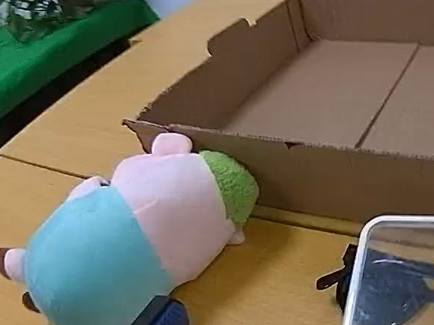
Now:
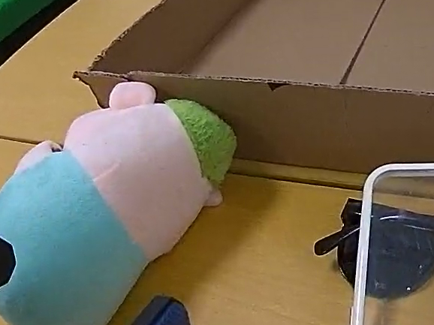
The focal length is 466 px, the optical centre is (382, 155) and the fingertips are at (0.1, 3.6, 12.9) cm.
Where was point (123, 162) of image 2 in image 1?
[160, 199]
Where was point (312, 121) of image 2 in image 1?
[324, 176]
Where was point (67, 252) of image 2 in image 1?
[107, 271]
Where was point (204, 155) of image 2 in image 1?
[229, 200]
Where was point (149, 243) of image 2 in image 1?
[177, 270]
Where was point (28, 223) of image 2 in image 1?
[76, 243]
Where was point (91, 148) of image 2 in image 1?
[134, 186]
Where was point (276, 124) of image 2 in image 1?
[293, 178]
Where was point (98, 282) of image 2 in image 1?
[131, 299]
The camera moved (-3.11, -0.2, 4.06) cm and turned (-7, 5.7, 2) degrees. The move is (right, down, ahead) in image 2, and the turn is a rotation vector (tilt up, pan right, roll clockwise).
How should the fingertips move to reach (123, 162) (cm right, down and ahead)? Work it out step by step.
Match in image 1: (160, 199)
Lens distortion: too large to triangulate
Depth ≈ 21.9 cm
Right of the camera ≈ -13.8 cm
Down from the camera ≈ 0.4 cm
From the fingertips = (right, down, depth) - fingertips = (-13.8, 0.4, 21.9) - (0.1, 3.6, 12.9) = (-13.9, -3.2, 9.0) cm
Would closing now pinch that exact spot? no
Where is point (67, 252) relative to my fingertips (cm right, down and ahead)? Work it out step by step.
Match in image 1: (107, 271)
Lens distortion: too large to triangulate
Depth ≈ 19.0 cm
Right of the camera ≈ -15.7 cm
Down from the camera ≈ 4.9 cm
From the fingertips = (right, down, depth) - fingertips = (-15.7, 4.9, 19.0) - (0.1, 3.6, 12.9) = (-15.8, 1.3, 6.1) cm
Would closing now pinch that exact spot? no
